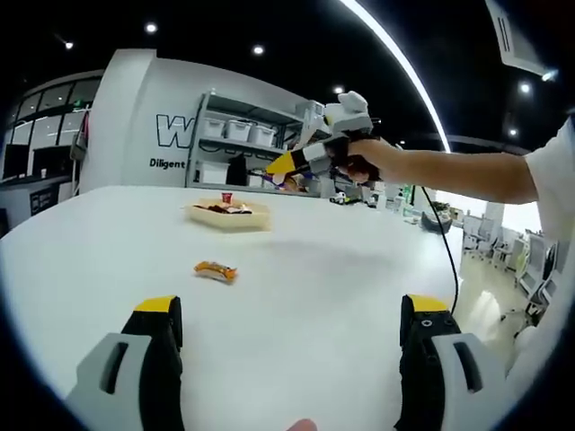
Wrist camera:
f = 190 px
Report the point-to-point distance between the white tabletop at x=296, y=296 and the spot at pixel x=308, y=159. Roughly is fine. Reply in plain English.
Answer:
The spot at pixel x=308, y=159 lies at a distance from the white tabletop at x=296, y=296 of about 190 millimetres.
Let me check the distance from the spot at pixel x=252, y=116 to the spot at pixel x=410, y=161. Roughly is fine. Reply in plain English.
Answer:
distance from the spot at pixel x=252, y=116 to the spot at pixel x=410, y=161 is roughly 2864 millimetres
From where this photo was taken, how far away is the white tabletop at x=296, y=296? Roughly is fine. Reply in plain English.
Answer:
The white tabletop at x=296, y=296 sits 186 millimetres from the camera.
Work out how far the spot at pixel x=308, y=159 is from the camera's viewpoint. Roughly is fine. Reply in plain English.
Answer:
The spot at pixel x=308, y=159 is at a depth of 273 millimetres.
